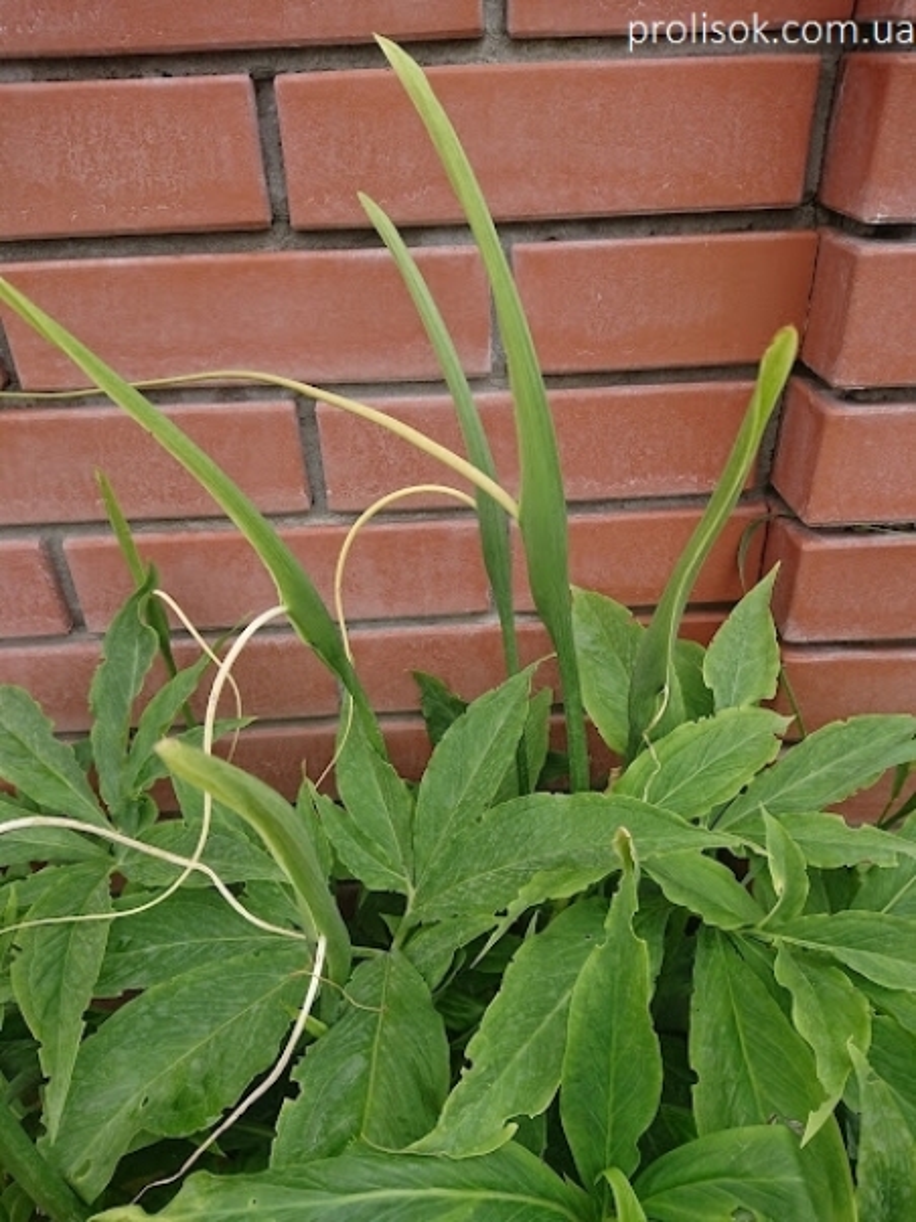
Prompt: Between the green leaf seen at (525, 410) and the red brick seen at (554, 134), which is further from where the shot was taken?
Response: The red brick.

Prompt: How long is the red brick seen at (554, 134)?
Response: ~25.4 cm.

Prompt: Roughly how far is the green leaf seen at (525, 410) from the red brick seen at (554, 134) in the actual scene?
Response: ~23.9 cm.

